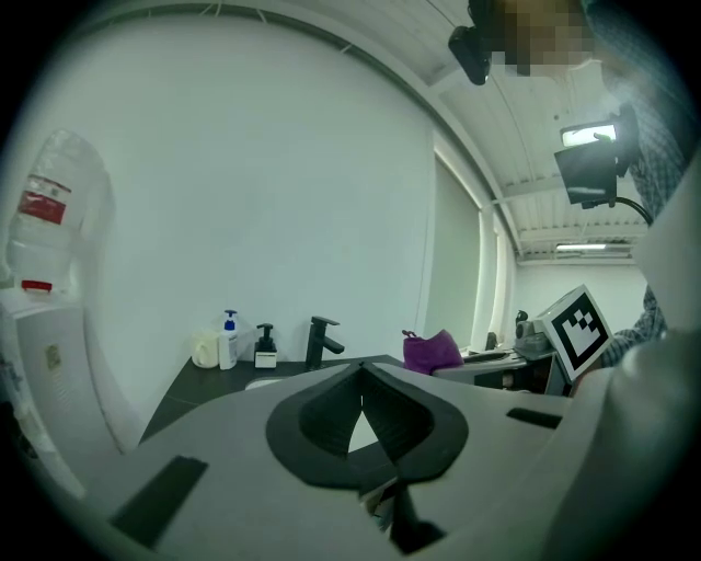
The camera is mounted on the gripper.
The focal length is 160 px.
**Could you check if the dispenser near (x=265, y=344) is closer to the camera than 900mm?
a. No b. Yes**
b

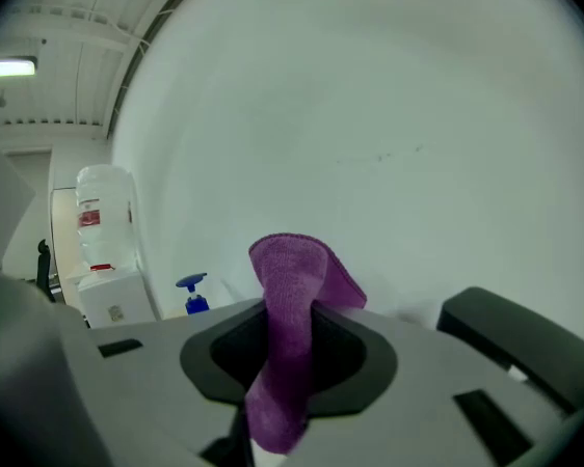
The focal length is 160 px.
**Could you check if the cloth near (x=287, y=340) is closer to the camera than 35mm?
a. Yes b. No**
b

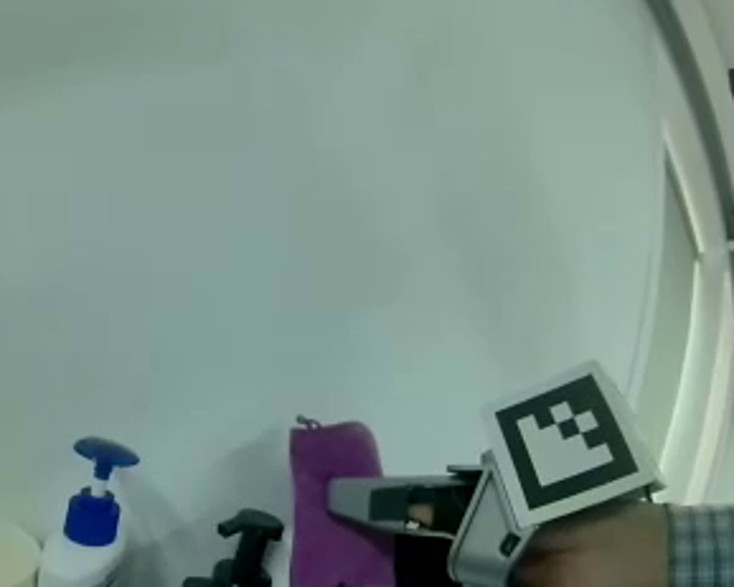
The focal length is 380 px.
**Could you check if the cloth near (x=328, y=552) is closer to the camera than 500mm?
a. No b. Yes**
b

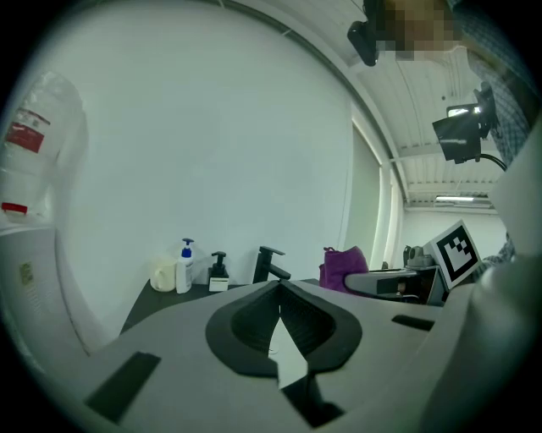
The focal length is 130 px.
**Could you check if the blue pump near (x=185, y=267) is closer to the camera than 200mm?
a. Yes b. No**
b

